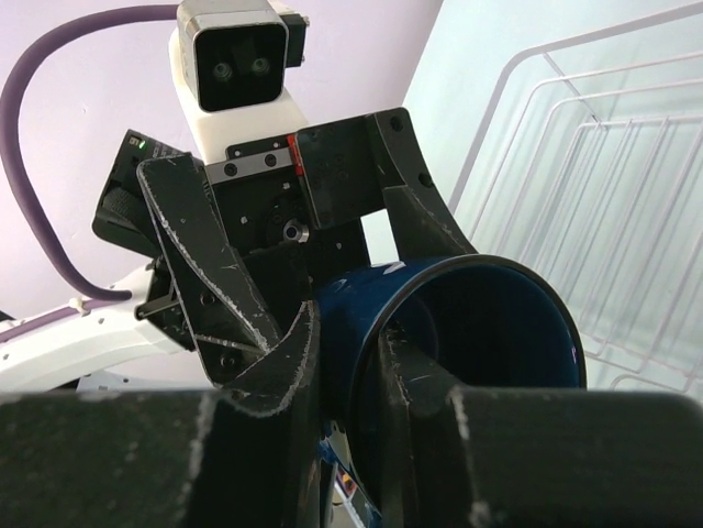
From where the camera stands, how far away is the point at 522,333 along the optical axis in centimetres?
16.0

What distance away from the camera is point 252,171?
0.674 ft

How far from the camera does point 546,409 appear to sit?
3.4 centimetres

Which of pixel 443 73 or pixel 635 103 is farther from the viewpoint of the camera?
pixel 443 73

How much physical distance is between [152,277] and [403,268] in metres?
0.263

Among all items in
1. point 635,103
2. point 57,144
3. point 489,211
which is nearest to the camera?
point 635,103

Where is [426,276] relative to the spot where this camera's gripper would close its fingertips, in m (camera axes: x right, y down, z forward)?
(0.022, -0.014, -0.023)

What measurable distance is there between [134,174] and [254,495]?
23.4cm

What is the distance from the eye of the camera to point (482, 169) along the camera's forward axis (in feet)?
1.759

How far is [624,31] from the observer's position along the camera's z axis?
11.82 inches

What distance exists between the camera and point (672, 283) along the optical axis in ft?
1.054

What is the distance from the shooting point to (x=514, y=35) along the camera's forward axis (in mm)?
563

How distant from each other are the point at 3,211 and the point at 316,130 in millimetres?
642

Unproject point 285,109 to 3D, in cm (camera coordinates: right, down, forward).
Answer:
(-3.7, -8.1, 22.2)

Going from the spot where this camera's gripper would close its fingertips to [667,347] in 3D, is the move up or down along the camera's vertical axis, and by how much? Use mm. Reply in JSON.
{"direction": "down", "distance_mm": 42}

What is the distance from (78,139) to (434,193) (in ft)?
2.088

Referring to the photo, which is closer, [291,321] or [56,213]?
[291,321]

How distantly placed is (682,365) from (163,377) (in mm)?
755

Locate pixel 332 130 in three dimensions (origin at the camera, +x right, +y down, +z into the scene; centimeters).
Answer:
(-1.2, -6.9, 21.6)

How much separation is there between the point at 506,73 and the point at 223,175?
0.301 m

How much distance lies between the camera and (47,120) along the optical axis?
2.013 ft

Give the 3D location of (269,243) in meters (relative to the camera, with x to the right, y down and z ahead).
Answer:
(-0.045, -0.012, 0.224)

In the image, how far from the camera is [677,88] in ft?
1.182

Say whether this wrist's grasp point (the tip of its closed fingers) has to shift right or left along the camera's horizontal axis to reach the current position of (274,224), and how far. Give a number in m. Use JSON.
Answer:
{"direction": "left", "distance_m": 0.041}

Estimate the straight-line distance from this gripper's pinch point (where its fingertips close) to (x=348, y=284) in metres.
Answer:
0.016

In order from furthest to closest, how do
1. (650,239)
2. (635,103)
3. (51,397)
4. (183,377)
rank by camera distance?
1. (183,377)
2. (635,103)
3. (650,239)
4. (51,397)

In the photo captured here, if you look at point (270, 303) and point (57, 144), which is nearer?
point (270, 303)
